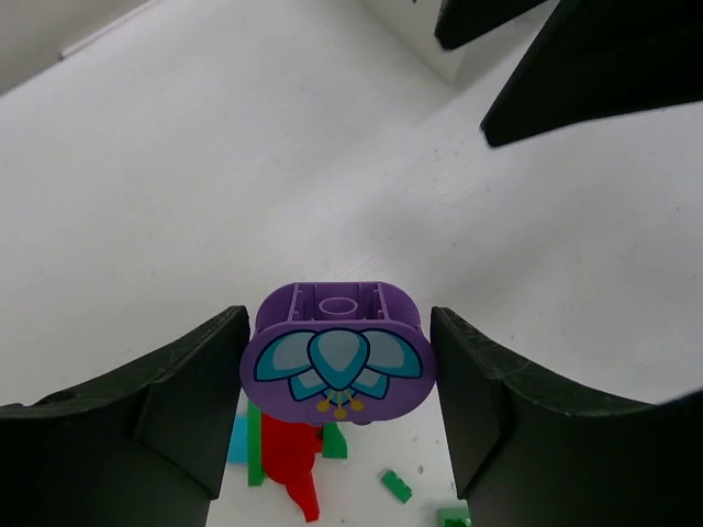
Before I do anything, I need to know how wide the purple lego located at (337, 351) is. about 5.8 centimetres
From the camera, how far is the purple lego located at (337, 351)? about 13.2 centimetres
